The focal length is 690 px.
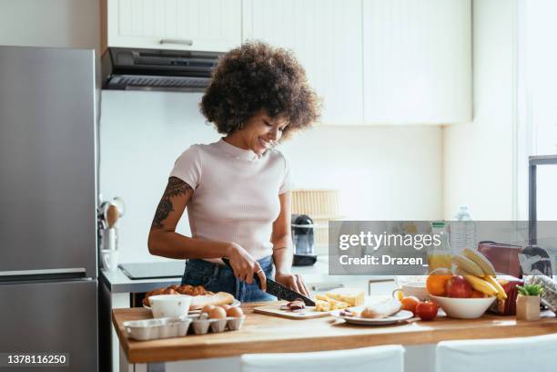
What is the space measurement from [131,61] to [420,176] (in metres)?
1.73

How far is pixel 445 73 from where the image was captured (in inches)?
137

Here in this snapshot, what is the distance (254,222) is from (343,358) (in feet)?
2.79

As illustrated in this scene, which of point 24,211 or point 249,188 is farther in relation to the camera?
point 24,211

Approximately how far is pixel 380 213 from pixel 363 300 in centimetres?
195

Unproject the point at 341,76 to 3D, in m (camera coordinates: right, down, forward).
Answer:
(0.30, -0.53, 3.30)

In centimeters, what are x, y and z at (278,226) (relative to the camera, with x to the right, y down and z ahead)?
(0, 14, 229)

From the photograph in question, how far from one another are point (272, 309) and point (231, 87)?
0.69 metres

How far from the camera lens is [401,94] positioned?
339cm

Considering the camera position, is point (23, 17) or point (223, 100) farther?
point (23, 17)

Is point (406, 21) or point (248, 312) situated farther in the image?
point (406, 21)

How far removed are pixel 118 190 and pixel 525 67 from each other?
199 cm

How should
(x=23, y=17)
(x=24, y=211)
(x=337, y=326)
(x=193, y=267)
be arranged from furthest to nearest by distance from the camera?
(x=23, y=17)
(x=24, y=211)
(x=193, y=267)
(x=337, y=326)

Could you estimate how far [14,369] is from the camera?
2543 mm

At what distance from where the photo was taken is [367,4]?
11.0 feet

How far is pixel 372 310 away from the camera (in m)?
1.58

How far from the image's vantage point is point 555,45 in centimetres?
303

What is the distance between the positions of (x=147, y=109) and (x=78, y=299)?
107 centimetres

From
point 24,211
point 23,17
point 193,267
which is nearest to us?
point 193,267

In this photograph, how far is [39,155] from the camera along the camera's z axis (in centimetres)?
260

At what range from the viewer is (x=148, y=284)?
106 inches

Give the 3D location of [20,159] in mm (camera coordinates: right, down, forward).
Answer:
(-968, -101, 2578)

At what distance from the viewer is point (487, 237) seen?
3.45m
